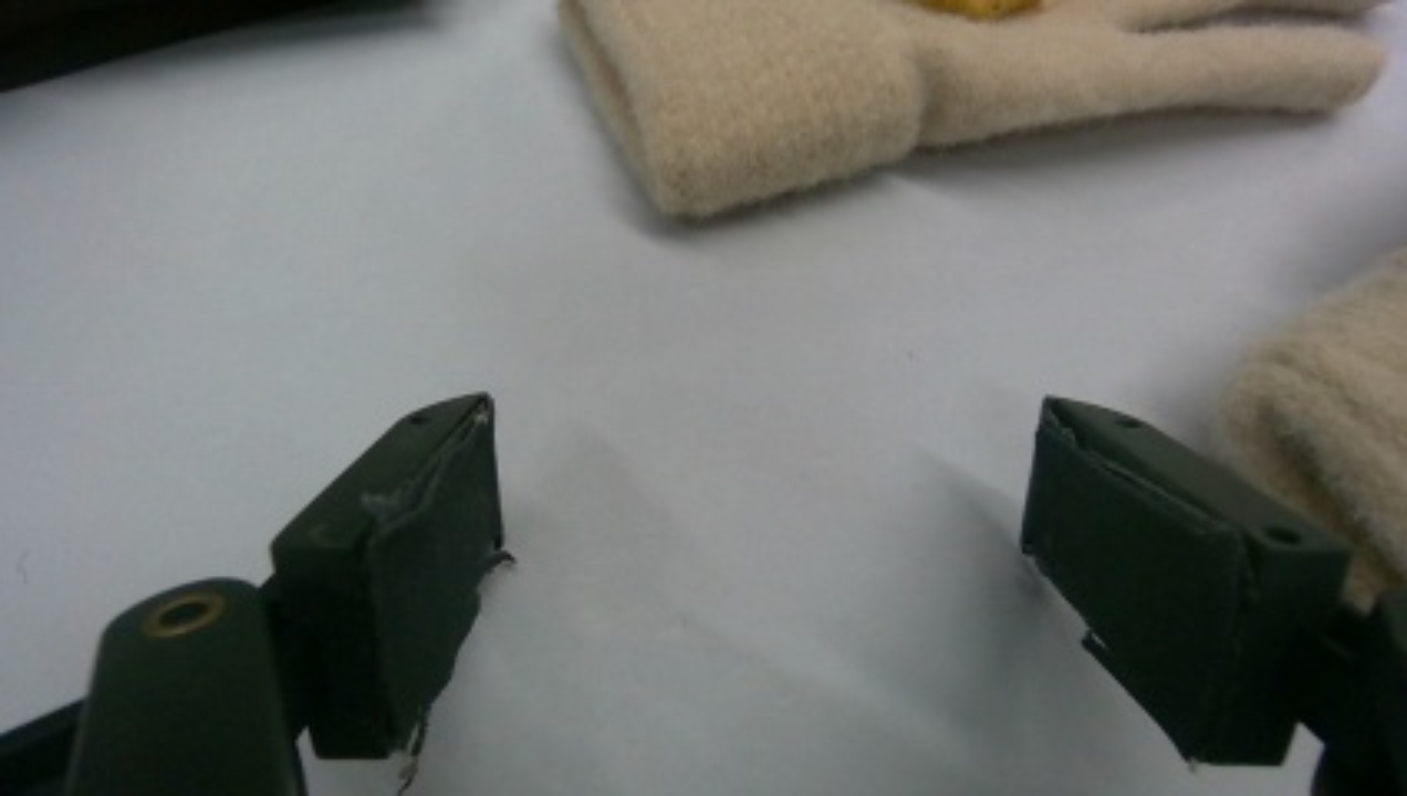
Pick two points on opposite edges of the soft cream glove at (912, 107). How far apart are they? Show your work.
Physical size: about 15.6 cm
Opposite edges: (602, 107), (1335, 107)
Size in the image = 1335 - 602 = 733 px
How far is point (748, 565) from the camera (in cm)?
10.6
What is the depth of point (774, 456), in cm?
11.4
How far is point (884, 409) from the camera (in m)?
0.119
